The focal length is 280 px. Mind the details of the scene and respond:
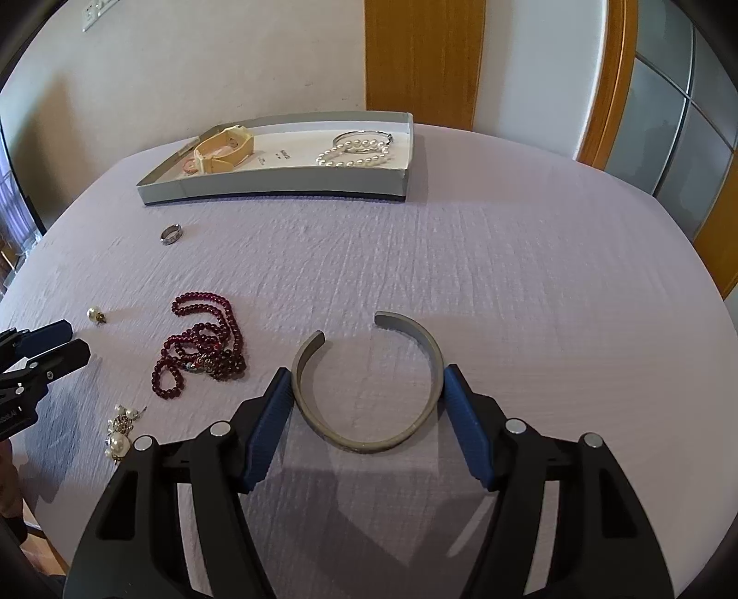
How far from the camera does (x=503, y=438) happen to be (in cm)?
6.7

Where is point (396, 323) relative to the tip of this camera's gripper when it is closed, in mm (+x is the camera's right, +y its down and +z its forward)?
(13, -25, 15)

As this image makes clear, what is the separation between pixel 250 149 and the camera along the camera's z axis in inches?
11.36

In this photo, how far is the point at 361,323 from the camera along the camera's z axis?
5.80 inches

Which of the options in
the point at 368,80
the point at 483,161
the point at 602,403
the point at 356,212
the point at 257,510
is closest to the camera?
the point at 257,510

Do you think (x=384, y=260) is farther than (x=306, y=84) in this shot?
No

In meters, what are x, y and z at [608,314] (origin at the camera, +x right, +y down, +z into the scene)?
(0.169, 0.010, 0.148)

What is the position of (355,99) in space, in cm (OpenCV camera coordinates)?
(-2.0, -31.3, 36.4)

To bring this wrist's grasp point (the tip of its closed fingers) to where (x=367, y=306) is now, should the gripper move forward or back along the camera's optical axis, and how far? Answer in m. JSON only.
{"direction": "forward", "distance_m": 0.025}

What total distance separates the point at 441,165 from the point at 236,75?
1.275ft

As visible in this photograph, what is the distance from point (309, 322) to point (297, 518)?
98 mm

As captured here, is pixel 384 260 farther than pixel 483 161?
No

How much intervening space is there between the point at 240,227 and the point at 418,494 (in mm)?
211

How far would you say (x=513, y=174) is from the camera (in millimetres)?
267

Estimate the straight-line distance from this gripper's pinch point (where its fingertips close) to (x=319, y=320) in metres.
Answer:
0.04

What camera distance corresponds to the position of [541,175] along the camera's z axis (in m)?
0.27

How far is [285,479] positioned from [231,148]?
361mm

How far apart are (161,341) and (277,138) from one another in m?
0.31

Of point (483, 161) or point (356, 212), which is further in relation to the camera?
point (483, 161)

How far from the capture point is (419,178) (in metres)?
0.25

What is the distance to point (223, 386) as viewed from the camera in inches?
4.88

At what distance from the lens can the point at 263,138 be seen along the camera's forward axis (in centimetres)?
33.3

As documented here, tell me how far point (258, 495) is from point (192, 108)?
60.8 centimetres

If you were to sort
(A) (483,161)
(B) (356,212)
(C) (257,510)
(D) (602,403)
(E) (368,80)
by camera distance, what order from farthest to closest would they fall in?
(E) (368,80)
(A) (483,161)
(B) (356,212)
(D) (602,403)
(C) (257,510)

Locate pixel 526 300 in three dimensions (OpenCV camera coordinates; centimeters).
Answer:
(9.7, 0.0, 15.7)

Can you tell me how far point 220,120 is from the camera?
1.312 ft

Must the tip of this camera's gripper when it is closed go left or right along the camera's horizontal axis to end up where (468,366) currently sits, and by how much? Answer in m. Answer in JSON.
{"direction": "right", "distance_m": 0.048}
